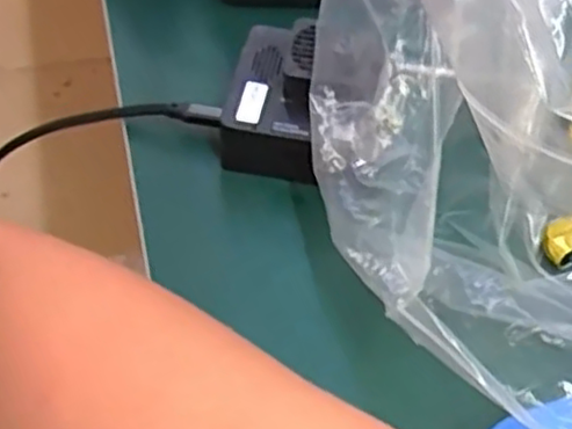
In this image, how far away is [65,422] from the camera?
9.41 inches

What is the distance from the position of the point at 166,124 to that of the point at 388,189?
135mm

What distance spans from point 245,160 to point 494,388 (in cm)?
16.6

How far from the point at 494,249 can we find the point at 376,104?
0.08m

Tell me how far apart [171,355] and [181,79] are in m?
0.24

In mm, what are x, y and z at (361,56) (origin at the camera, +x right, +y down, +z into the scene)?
(33, -70, 342)

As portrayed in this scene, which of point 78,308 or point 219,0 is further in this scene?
point 219,0

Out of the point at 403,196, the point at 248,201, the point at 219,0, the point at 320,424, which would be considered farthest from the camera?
the point at 219,0

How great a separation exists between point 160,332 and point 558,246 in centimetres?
18.7

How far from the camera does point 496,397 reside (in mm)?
279

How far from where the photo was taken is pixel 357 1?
1.062 ft

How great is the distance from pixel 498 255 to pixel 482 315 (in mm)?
37

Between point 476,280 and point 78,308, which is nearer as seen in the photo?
point 78,308

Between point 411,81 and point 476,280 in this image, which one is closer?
point 476,280

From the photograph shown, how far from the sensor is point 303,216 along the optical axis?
364 mm

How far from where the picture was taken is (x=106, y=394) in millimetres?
240

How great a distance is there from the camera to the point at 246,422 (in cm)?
23.3

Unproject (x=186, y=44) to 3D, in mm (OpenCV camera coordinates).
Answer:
(-59, -100, 453)

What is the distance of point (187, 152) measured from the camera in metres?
0.39

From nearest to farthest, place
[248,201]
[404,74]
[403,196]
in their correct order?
[403,196] → [404,74] → [248,201]

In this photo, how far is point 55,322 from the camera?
25.2 cm

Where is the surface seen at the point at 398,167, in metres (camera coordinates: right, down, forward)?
(0.046, -0.019, 0.319)

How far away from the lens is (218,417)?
0.769ft
